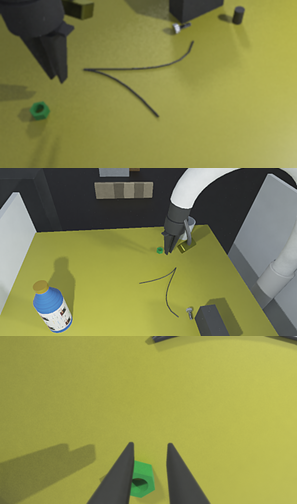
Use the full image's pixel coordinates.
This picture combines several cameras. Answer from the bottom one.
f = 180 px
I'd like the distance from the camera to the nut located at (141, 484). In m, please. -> The depth is 0.15 m.
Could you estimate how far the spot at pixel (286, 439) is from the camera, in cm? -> The depth is 14 cm.
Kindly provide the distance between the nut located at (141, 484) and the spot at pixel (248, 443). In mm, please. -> 93 mm or so.
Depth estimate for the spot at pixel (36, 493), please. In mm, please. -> About 162 mm.
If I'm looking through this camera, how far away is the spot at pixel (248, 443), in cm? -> About 14 cm from the camera.
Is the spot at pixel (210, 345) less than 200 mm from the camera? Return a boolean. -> True
